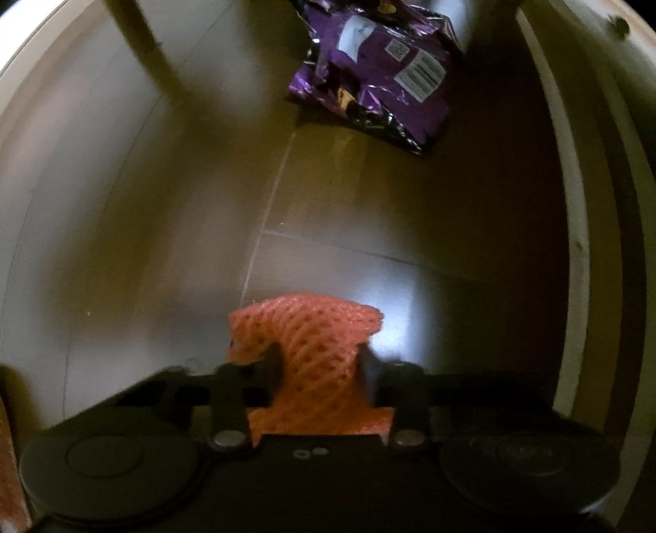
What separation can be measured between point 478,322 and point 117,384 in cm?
26.7

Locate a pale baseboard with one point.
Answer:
(575, 228)

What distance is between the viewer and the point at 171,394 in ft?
0.241

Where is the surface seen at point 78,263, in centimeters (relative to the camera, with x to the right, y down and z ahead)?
(-21.2, -1.4, 20.3)

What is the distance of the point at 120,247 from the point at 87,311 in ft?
0.206

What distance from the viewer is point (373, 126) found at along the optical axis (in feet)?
0.681

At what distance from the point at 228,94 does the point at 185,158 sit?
71mm

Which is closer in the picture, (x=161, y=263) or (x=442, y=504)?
(x=442, y=504)

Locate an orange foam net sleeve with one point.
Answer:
(312, 328)

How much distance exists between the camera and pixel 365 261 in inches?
7.61

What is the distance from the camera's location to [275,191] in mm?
204

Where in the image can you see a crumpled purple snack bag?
[381, 74]

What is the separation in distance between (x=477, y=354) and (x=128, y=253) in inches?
10.47

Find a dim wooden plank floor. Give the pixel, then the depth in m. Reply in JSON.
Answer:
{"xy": [369, 197], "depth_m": 0.201}

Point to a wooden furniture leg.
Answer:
[140,45]

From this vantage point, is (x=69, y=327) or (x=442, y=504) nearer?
(x=442, y=504)

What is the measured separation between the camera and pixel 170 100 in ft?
0.739

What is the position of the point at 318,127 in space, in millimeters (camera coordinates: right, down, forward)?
(-2, -115, 213)

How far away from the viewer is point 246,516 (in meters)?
0.036

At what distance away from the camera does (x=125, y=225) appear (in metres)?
0.206

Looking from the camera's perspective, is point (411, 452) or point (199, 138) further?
point (199, 138)

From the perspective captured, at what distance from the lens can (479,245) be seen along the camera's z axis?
19.3cm
